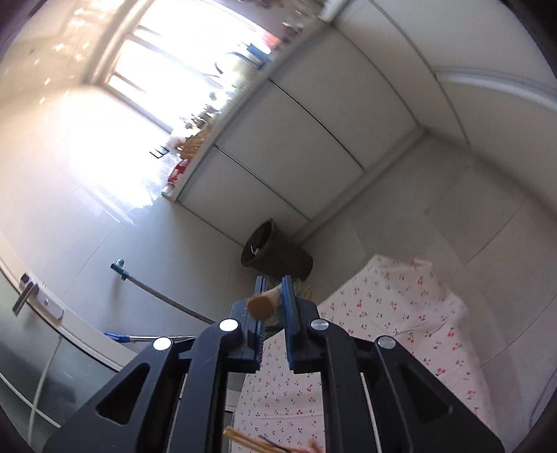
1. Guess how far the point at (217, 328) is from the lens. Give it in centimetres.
7.5
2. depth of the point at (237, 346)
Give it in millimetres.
71
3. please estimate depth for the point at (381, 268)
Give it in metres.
0.432
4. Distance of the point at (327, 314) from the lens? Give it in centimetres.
47.2
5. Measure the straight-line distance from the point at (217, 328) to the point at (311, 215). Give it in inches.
43.6
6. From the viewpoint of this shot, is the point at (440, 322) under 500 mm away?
Yes.
